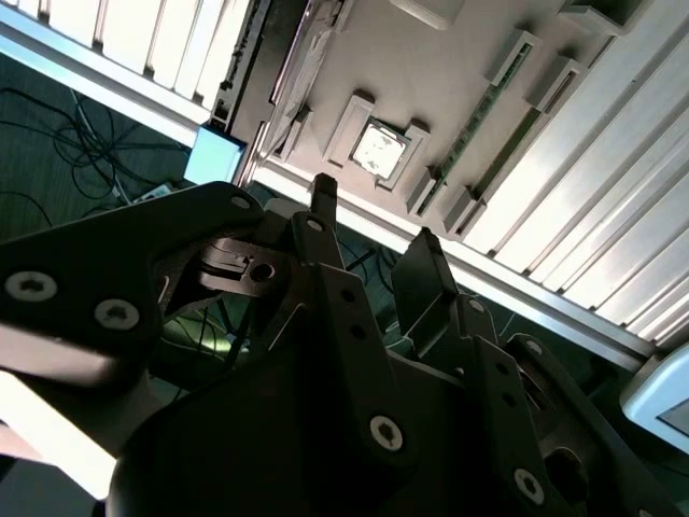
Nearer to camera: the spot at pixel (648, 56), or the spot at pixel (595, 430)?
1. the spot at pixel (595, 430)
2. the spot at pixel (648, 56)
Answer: 1. the spot at pixel (595, 430)
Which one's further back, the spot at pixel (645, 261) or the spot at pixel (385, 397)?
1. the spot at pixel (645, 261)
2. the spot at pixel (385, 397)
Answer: 1. the spot at pixel (645, 261)
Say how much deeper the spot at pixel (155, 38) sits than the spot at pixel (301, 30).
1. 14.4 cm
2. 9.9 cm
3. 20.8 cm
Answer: 1. 14.4 cm
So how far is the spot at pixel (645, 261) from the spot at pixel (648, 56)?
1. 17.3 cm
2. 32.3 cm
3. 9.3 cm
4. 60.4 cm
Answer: 1. 17.3 cm
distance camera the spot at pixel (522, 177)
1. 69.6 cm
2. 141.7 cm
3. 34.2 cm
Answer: 3. 34.2 cm
